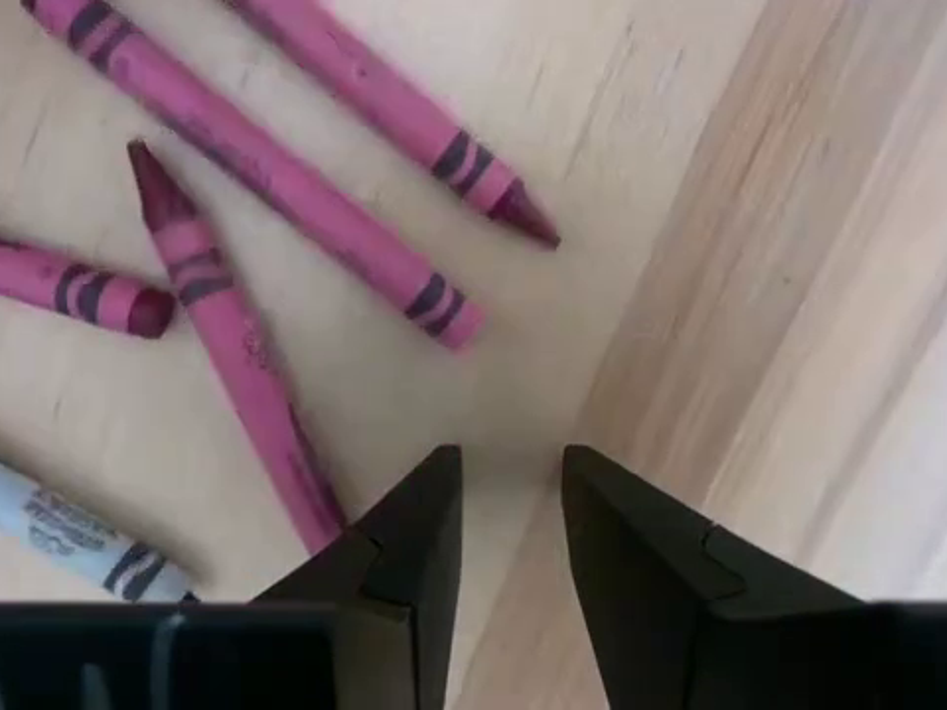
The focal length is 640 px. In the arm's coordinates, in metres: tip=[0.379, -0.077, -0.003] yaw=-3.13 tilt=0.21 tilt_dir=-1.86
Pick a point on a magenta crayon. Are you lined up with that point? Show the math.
Magenta crayon: at (152, 77)
Where the gripper would land: (521, 465)
Offset right in the picture ≈ -0.056 m
Offset up in the picture ≈ 0.062 m
Picture right, in the arm's axes = (cos(yaw), sin(yaw)) = (cos(-3.13), sin(-3.13)) = (-1.000, -0.012)
Picture up, in the arm's axes = (-sin(yaw), cos(yaw)) = (0.012, -1.000)
Move = offset right · picture right + offset up · picture up = -0.056 · (-1.000, -0.012) + 0.062 · (0.012, -1.000) = (0.057, -0.061) m
Goal = tip + move = (0.379, -0.077) + (0.057, -0.061) = (0.436, -0.138) m
Length of the move = √(0.057² + (-0.061)²) = 0.083 m
Lined up (within 0.02 m)? 0.083 ≥ 0.02, so no
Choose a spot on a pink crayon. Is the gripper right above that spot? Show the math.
Pink crayon: at (227, 318)
Where the gripper would land: (521, 465)
Offset right in the picture ≈ -0.047 m
Offset up in the picture ≈ 0.027 m
Picture right, in the arm's axes = (cos(yaw), sin(yaw)) = (cos(-3.13), sin(-3.13)) = (-1.000, -0.012)
Picture up, in the arm's axes = (-sin(yaw), cos(yaw)) = (0.012, -1.000)
Move = offset right · picture right + offset up · picture up = -0.047 · (-1.000, -0.012) + 0.027 · (0.012, -1.000) = (0.047, -0.026) m
Goal = tip + move = (0.379, -0.077) + (0.047, -0.026) = (0.426, -0.103) m
Length of the move = √(0.047² + (-0.026)²) = 0.054 m
Lined up (within 0.02 m)? 0.054 ≥ 0.02, so no
